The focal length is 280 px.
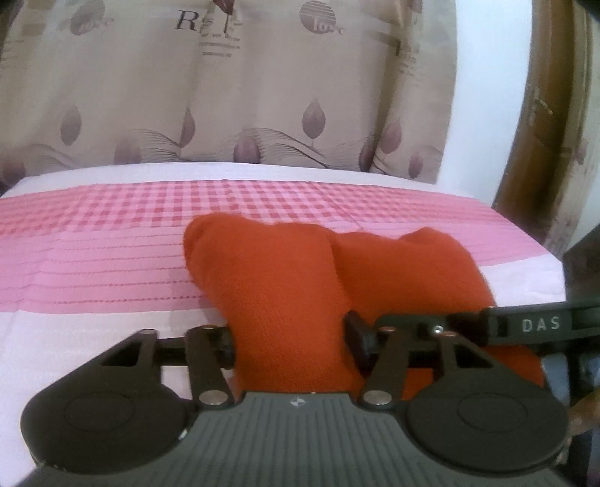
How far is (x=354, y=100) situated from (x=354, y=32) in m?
0.156

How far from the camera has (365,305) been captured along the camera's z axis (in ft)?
0.491

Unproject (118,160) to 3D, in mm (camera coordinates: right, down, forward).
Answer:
(-350, -174, 442)

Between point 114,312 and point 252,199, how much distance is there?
256mm

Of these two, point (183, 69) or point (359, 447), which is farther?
point (183, 69)

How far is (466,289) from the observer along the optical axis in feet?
0.450

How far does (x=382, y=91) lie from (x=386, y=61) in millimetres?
74

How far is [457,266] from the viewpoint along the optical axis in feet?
0.491

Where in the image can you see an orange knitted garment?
(285,284)

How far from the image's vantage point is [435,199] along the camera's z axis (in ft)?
1.870

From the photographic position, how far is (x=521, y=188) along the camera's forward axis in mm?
893

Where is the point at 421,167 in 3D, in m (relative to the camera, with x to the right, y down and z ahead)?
(0.338, -0.224, 0.678)

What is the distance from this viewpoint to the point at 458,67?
0.530 meters

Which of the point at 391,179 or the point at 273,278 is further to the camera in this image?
the point at 391,179

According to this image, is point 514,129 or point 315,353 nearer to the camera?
point 315,353

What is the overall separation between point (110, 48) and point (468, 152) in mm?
951

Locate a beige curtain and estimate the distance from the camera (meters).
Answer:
(225, 93), 0.437 meters

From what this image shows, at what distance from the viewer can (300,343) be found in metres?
0.105

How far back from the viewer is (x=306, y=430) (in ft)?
0.167
